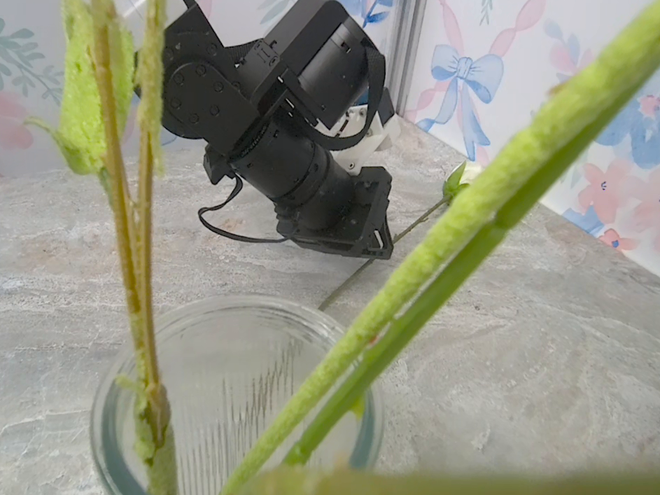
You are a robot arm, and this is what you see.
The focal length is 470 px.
### I want to know how far point column 456, row 43 is from the camera.
29.3in

### Find the distance between point column 43, row 306 and the camera.
15.5in

### Would you say point column 45, row 91 or point column 578, row 395 is farther from the camera?
point column 45, row 91

### Need to know the nearer one: point column 23, row 232 or point column 581, row 127.
point column 581, row 127

